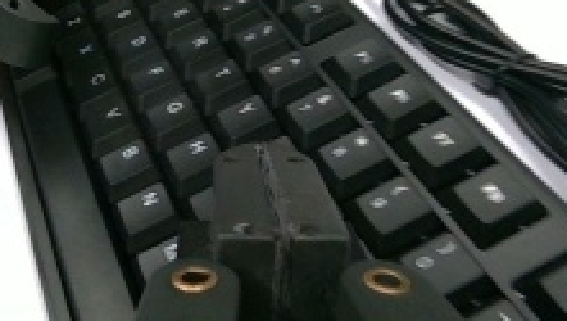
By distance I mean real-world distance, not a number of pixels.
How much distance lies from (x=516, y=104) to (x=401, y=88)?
0.04 metres

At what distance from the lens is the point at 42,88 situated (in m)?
0.19

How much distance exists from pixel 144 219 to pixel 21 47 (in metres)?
0.07

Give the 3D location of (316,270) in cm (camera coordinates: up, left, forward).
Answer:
(-1.4, -0.4, 7.3)

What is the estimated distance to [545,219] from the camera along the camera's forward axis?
0.472 feet

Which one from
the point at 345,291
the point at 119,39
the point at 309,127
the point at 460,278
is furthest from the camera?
the point at 119,39

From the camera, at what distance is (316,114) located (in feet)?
0.55

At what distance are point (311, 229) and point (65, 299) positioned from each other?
10.0 centimetres

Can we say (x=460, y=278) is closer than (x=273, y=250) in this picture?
No

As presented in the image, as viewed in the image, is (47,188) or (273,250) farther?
(47,188)

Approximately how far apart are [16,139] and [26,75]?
0.03 m

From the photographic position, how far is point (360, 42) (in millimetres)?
186

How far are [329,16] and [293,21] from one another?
13mm

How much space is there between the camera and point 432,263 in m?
0.14

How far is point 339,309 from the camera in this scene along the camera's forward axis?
70 millimetres

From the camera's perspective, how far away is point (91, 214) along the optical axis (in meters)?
0.16

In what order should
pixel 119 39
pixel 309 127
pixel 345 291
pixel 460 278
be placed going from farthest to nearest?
pixel 119 39 > pixel 309 127 > pixel 460 278 > pixel 345 291

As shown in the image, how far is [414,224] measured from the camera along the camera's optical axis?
14.3 cm

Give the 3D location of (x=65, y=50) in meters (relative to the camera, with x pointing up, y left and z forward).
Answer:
(0.042, 0.083, 0.202)

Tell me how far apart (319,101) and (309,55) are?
0.95 inches

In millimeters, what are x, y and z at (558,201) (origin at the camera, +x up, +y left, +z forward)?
(-10, -65, 145)

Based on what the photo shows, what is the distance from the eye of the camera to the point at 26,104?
0.19 meters

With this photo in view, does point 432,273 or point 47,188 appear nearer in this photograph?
point 432,273
